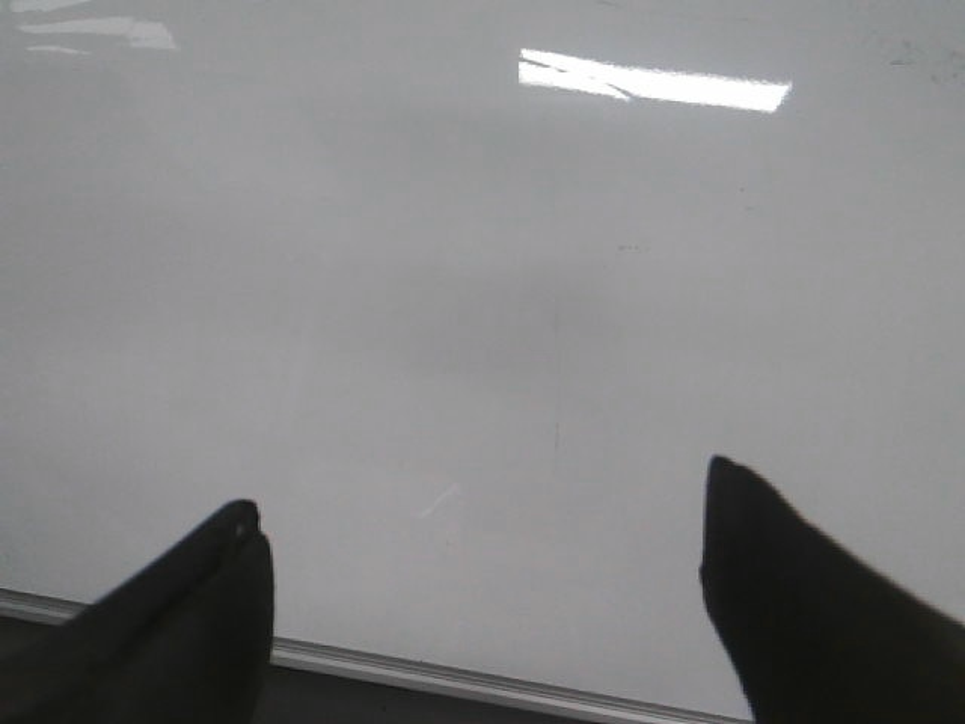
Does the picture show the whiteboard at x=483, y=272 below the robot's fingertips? no
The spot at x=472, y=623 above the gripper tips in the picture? no
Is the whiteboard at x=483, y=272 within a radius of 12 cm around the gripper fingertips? no
